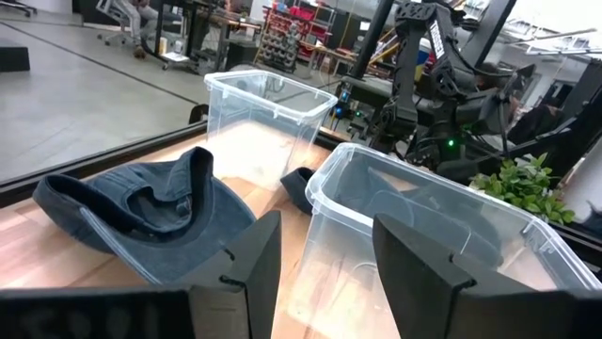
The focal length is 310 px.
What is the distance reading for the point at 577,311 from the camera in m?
0.04

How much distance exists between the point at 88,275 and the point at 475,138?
23.87 inches

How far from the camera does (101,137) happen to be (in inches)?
79.51

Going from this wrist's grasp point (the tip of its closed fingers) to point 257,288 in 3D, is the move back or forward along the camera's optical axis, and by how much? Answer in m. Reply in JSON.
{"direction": "back", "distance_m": 0.041}

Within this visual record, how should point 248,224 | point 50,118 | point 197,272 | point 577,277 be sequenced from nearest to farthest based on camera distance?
point 197,272
point 577,277
point 248,224
point 50,118

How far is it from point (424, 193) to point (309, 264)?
0.17m

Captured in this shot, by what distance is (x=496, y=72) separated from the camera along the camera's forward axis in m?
0.51

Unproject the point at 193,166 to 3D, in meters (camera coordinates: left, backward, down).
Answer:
(0.157, -0.434, -0.010)

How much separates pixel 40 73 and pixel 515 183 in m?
3.49

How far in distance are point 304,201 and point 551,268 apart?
312 mm

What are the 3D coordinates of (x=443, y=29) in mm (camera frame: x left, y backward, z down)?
(-272, -589, -279)

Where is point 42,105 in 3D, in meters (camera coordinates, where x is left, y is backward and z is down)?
(1.885, -2.177, -0.485)

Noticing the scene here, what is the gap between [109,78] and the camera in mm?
2957

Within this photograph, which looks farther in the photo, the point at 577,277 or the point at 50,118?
the point at 50,118

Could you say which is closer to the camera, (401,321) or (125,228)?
(401,321)

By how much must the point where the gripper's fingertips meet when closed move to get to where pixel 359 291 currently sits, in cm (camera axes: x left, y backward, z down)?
(-3.9, -15.6, 8.4)

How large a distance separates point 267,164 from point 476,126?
1.206 ft

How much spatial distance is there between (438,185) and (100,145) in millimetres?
2171

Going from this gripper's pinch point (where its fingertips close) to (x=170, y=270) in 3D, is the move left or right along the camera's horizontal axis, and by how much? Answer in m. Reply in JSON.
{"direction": "left", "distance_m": 0.139}

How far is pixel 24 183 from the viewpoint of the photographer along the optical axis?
355 millimetres

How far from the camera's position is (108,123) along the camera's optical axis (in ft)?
7.24

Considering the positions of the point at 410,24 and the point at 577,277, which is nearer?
the point at 577,277

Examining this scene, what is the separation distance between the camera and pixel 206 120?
648 mm

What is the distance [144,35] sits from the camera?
3658 millimetres

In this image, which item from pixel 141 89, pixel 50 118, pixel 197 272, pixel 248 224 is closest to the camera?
pixel 197 272

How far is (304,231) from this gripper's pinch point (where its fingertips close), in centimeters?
35.5

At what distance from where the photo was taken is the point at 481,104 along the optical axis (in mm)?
509
